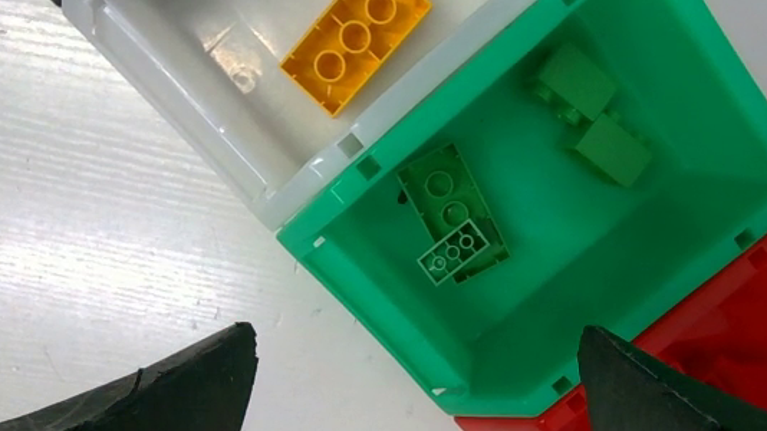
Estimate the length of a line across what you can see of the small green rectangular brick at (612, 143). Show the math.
Physical size ≈ 2.0 cm
Opposite edges: (596, 167), (622, 129)
Apparent size = sqrt((622 - 596)^2 + (167 - 129)^2) = 46 px
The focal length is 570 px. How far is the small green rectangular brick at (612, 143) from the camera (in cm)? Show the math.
Distance = focal length * physical size / apparent size = 570 * 2.0 / 46 = 24.8 cm
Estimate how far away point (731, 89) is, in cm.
19.8
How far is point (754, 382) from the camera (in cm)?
29.4
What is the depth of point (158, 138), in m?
0.27
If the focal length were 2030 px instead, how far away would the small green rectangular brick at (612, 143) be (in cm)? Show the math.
Distance = focal length * physical size / apparent size = 2030 * 2.0 / 46 = 88.3 cm
